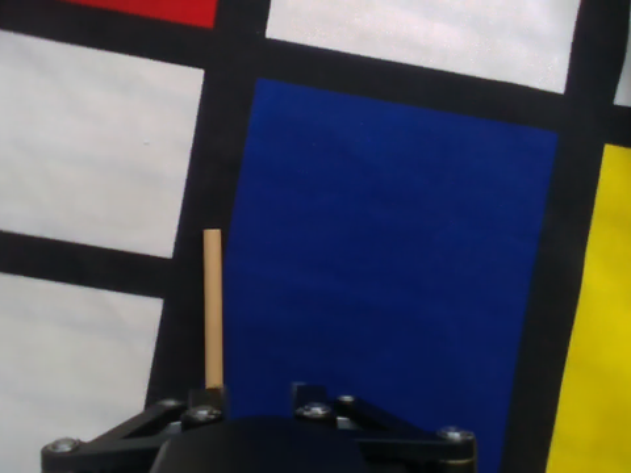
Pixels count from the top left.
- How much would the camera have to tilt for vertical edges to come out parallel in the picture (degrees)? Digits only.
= 83
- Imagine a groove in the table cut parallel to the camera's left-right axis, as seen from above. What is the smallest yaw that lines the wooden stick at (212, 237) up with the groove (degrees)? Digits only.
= 90
